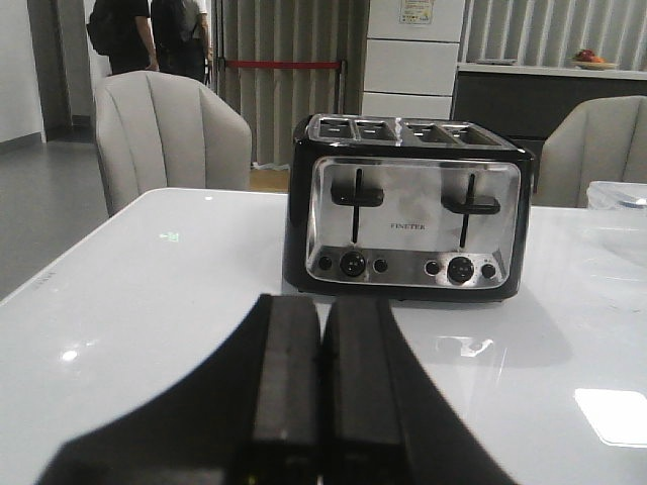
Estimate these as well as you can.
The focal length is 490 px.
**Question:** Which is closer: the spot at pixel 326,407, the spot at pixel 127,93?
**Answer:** That's the spot at pixel 326,407.

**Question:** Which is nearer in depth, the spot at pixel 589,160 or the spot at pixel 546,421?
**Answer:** The closer one is the spot at pixel 546,421.

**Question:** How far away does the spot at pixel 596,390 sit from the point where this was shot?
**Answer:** It's roughly 42.6 centimetres from the lens.

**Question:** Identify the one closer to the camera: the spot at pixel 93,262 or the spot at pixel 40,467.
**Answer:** The closer one is the spot at pixel 40,467.

